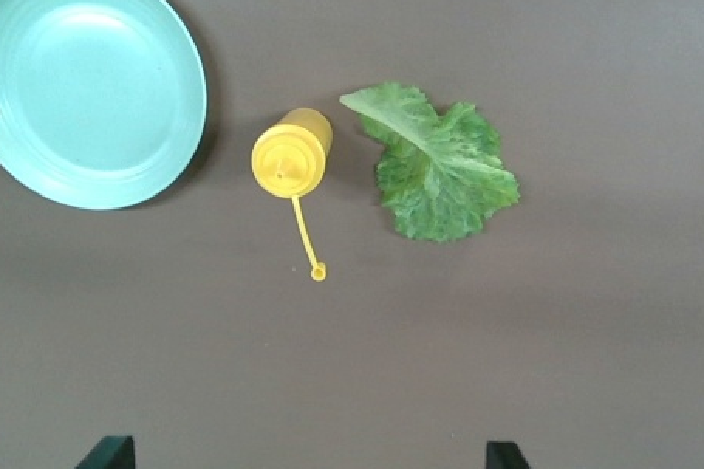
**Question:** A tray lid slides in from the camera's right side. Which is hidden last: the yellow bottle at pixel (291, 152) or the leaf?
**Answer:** the yellow bottle

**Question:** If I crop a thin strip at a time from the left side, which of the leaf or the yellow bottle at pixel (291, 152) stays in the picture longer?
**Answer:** the leaf

